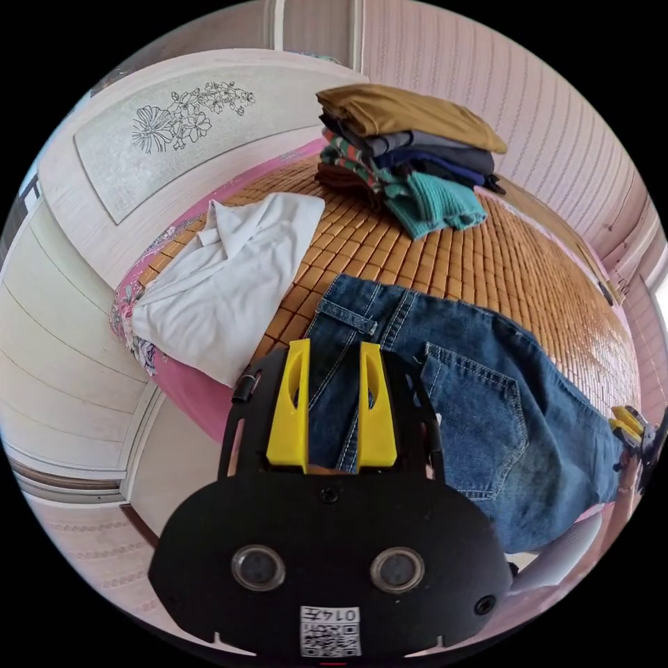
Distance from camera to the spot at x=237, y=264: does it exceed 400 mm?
no

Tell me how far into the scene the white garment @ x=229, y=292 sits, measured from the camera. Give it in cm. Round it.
24 cm, roughly.

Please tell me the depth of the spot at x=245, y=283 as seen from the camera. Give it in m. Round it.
Maybe 0.25 m.

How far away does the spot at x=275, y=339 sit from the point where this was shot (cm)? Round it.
Close to 23 cm.

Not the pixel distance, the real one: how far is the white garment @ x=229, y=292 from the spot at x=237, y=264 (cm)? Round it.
The distance is about 6 cm.

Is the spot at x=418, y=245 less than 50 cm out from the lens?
yes

